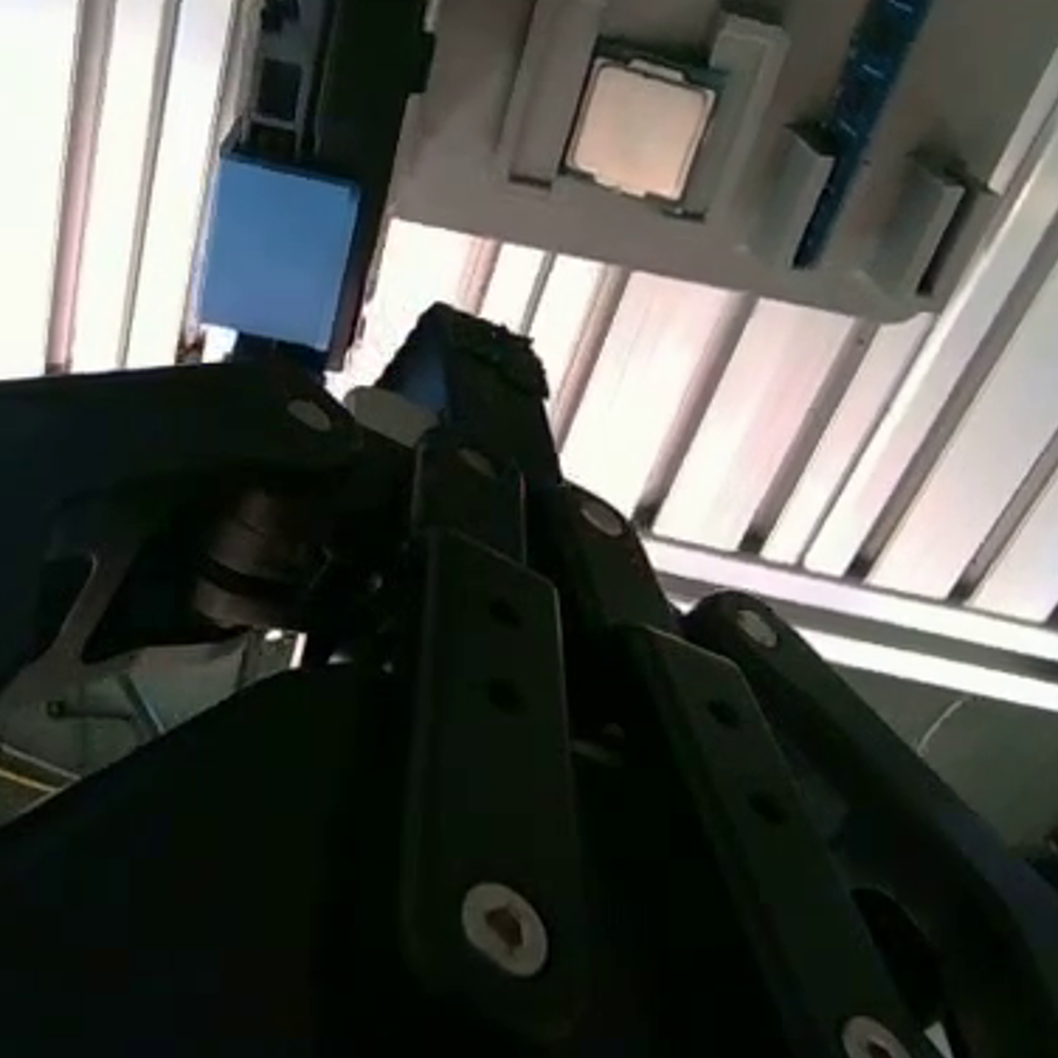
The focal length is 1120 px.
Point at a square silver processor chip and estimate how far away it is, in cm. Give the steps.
Position in the image: (640, 128)
Endpoints: (620, 192), (659, 66)
Apparent size = √((659 − 620)² + (192 − 66)²) = 132 px
True size ≈ 3.3 cm
Depth = focal length × true size ÷ apparent size = 1120 × 3.3 ÷ 132 = 28.0 cm
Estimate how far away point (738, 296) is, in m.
0.337
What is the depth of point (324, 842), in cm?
7.3
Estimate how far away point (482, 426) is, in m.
0.136
